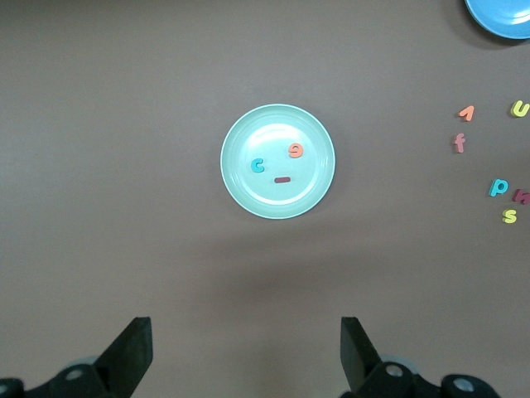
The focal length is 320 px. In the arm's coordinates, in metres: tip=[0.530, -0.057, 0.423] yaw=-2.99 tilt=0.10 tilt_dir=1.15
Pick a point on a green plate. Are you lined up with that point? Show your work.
Green plate: at (277, 152)
Going straight down, the gripper lands at: (274, 197)
Gap right in the image ≈ 0.005 m
Gap up in the image ≈ 0.079 m
Image right, in the arm's axes = (cos(yaw), sin(yaw)) = (cos(-2.99), sin(-2.99)) = (-0.989, -0.151)
Image up, in the arm's axes = (-sin(yaw), cos(yaw)) = (0.151, -0.989)
Move = gap right * image right + gap up * image up = 0.005 * (-0.989, -0.151) + 0.079 * (0.151, -0.989) = (0.007, -0.079) m
Goal = tip + move = (0.530, -0.057) + (0.007, -0.079) = (0.537, -0.136) m
Distance to move = sqrt(0.007^2 + (-0.079)^2) = 0.079 m
Lined up (within 0.02 m)? 0.079 >= 0.02, so no
